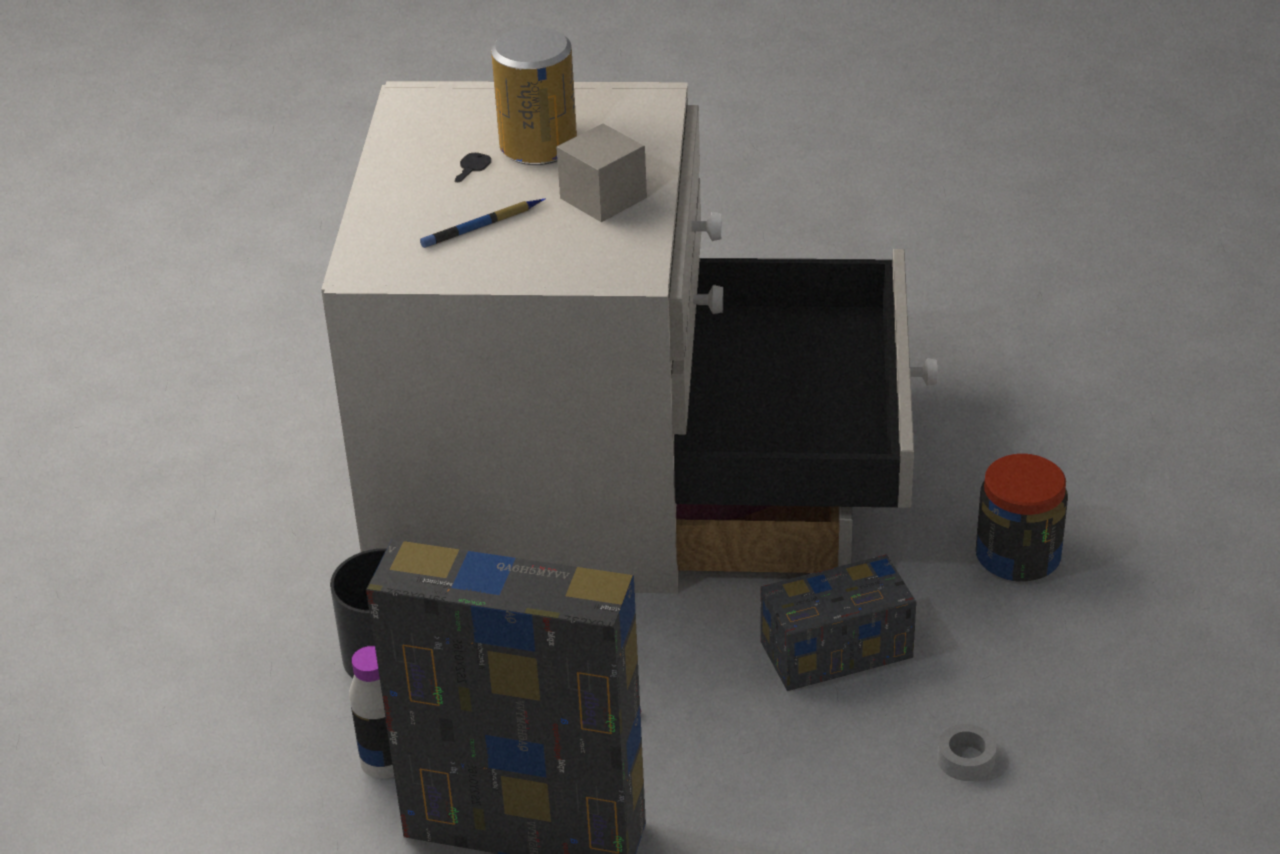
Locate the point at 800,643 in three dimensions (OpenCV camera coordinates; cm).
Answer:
(14.4, 19.4, 202.6)

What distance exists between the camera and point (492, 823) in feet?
6.225

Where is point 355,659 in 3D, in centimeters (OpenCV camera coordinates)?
(-24.3, 19.9, 193.1)

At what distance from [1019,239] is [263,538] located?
0.949 metres

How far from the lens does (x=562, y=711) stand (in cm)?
178.8

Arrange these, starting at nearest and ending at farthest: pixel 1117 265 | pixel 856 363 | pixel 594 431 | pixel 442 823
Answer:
pixel 442 823
pixel 594 431
pixel 856 363
pixel 1117 265

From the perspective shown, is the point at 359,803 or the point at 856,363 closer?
the point at 359,803

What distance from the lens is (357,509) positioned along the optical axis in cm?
212.4

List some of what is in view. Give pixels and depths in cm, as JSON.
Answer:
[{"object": "bottle", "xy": [370, 715], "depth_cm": 194.4}, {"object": "box", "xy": [837, 622], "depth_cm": 202.5}]

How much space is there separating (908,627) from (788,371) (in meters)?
0.331

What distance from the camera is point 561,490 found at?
6.866 ft

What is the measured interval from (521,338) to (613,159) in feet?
0.599

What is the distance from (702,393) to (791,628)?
1.047 ft

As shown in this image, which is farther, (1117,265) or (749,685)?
(1117,265)

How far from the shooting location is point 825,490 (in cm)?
209.8

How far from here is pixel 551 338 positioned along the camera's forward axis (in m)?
1.982

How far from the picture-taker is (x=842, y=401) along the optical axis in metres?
2.228

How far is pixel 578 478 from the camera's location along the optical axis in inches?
81.98
